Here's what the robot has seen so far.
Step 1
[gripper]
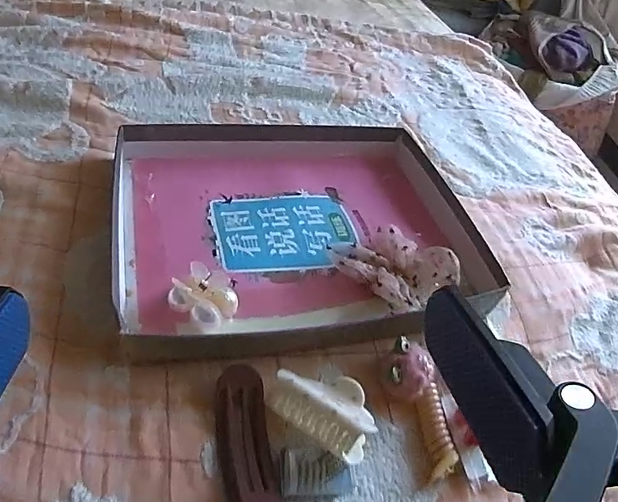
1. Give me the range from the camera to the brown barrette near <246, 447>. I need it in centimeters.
28.3
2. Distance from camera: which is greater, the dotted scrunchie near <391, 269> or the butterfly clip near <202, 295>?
dotted scrunchie
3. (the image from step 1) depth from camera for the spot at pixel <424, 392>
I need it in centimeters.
33.7
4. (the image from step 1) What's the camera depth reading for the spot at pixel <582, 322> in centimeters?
43.2
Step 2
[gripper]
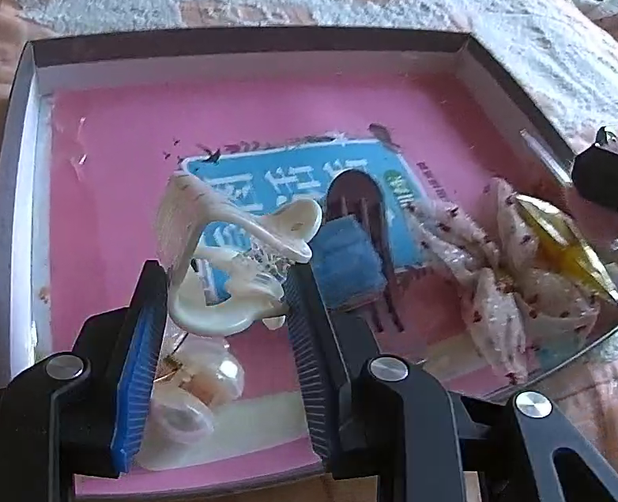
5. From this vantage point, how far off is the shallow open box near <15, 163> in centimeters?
18.2
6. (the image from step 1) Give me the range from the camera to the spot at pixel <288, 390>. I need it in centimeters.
29.8
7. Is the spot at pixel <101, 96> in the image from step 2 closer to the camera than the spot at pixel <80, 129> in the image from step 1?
Yes
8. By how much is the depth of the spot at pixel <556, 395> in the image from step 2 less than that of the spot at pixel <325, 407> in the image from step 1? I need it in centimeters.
6.9
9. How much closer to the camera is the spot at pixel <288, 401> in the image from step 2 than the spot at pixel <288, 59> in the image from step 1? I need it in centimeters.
47.1
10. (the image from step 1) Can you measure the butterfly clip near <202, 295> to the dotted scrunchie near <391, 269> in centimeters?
15.4
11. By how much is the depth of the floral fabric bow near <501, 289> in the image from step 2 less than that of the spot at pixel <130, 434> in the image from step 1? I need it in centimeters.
6.6
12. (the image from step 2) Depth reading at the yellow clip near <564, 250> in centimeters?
22.1
